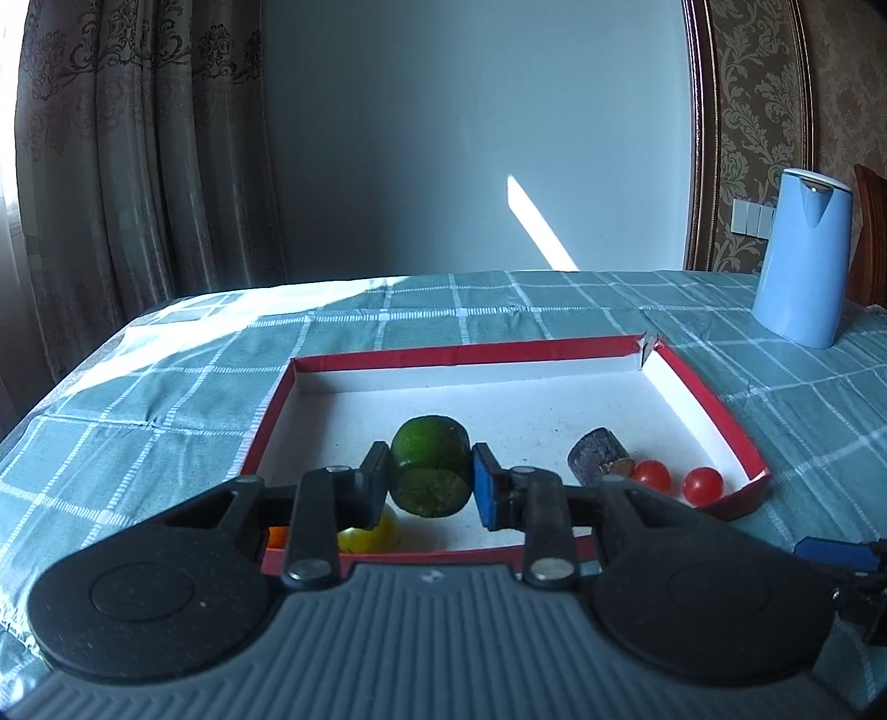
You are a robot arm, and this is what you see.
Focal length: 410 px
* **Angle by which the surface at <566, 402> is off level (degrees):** 3
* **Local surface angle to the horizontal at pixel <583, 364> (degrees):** 72
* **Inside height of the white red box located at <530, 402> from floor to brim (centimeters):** 3.0
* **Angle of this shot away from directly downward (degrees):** 61
